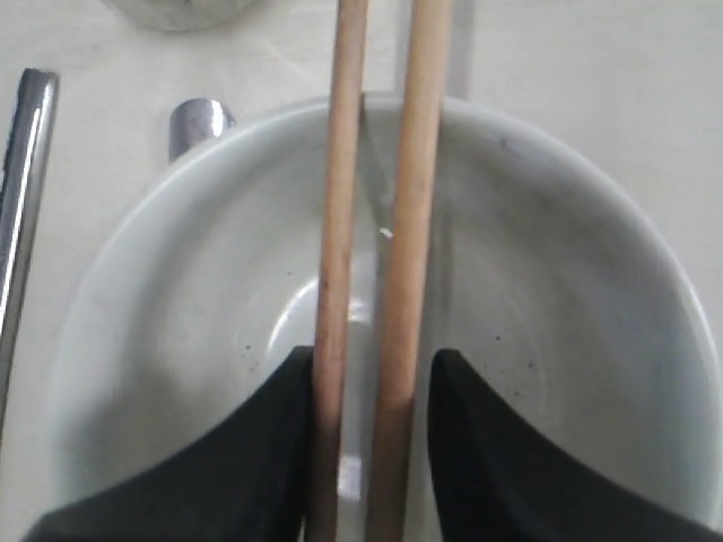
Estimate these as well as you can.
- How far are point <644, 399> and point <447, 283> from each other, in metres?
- around 0.054 metres
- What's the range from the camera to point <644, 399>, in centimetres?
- around 11.4 centimetres
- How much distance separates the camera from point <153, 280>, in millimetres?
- around 123 millimetres
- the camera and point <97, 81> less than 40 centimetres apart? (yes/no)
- yes
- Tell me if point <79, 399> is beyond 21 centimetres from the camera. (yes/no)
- no
